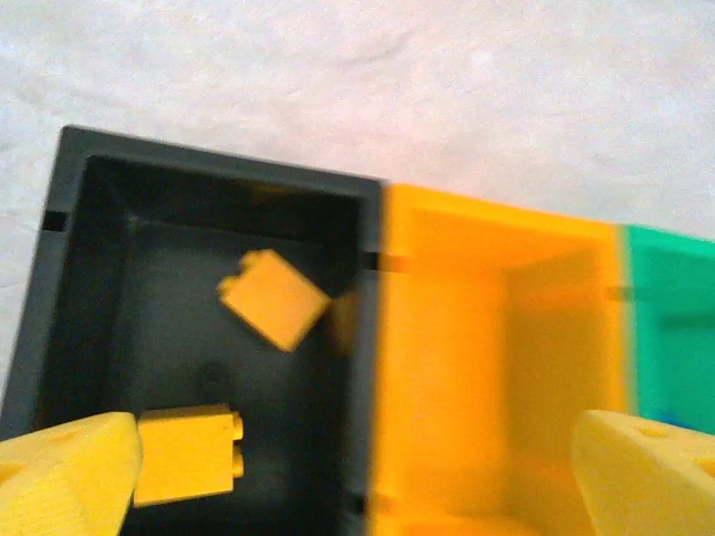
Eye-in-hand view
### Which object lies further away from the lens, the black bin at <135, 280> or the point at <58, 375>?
The farther one is the black bin at <135, 280>.

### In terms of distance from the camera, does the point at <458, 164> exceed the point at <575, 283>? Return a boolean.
true

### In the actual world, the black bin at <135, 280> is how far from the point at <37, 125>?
Looks like 3.7 inches.

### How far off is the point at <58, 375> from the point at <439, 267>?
I'd say 7.6 inches.

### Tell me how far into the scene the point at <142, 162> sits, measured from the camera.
Somewhere near 6.1 inches.

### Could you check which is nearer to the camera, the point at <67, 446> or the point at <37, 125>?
Closer: the point at <67, 446>

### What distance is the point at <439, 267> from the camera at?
10.2 inches or so.

